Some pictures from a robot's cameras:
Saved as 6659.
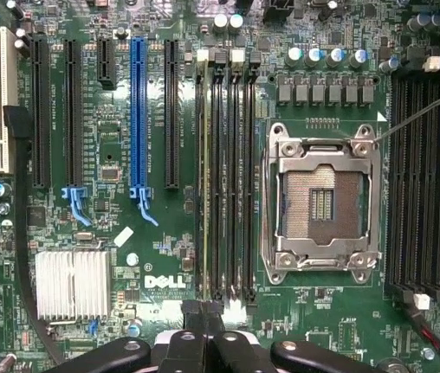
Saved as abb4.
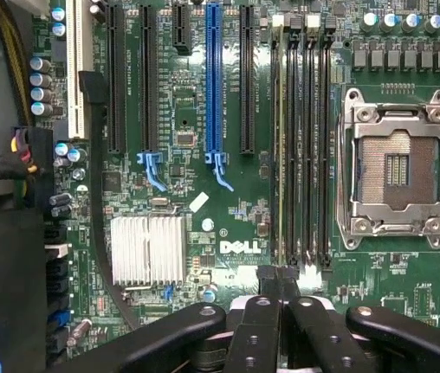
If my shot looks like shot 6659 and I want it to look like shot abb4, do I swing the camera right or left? left
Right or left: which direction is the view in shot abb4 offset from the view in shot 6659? left
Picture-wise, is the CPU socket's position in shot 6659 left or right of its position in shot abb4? left
